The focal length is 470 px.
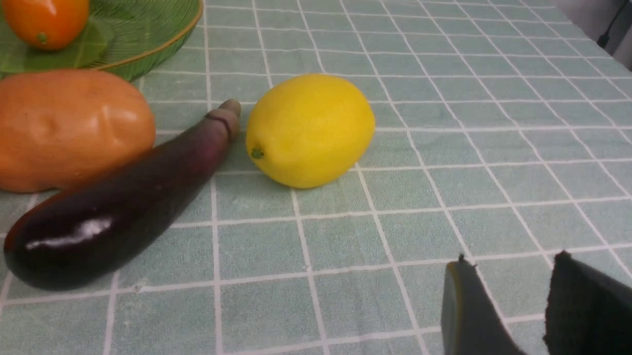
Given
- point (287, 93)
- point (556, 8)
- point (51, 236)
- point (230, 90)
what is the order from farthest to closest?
point (556, 8) > point (230, 90) > point (287, 93) > point (51, 236)

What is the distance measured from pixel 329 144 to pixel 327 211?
0.150 feet

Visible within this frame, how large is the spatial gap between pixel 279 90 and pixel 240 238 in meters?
0.087

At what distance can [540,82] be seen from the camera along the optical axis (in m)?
0.430

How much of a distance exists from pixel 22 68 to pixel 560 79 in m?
0.454

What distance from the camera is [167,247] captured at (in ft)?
0.822

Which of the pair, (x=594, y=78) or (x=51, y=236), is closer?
(x=51, y=236)

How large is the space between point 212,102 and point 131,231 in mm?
154

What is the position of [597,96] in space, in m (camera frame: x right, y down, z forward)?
(0.257, -0.074, 0.422)

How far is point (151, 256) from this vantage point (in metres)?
0.246

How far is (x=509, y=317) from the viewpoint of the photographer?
0.241 m

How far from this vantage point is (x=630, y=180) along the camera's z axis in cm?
33.6

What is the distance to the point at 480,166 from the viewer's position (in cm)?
32.9

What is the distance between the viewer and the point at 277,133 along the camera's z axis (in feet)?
0.827

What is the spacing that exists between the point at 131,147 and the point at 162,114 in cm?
7.8

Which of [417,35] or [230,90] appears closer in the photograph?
[230,90]

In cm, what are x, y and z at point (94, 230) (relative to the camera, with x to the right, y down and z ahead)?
(-9.6, 2.3, 20.7)

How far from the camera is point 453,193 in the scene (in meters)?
0.306

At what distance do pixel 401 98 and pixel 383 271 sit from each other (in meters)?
0.178

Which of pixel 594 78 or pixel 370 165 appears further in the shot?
pixel 594 78

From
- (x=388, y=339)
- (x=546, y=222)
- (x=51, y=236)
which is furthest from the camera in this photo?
(x=546, y=222)

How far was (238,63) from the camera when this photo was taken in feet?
1.292

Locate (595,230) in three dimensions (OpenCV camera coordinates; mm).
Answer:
(178, 34, 295)
